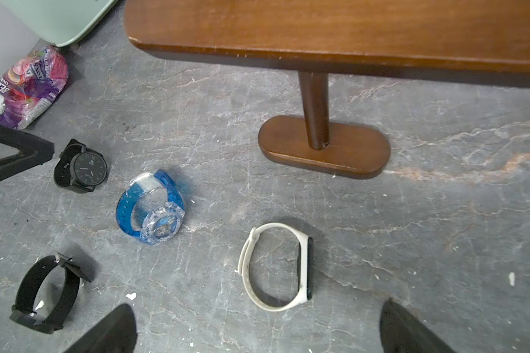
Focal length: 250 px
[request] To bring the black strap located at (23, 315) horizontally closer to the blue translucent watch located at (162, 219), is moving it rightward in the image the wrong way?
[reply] no
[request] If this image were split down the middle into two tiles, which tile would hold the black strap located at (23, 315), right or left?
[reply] left
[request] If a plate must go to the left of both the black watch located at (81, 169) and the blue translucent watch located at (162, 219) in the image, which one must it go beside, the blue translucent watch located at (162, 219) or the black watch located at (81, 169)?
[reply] the black watch
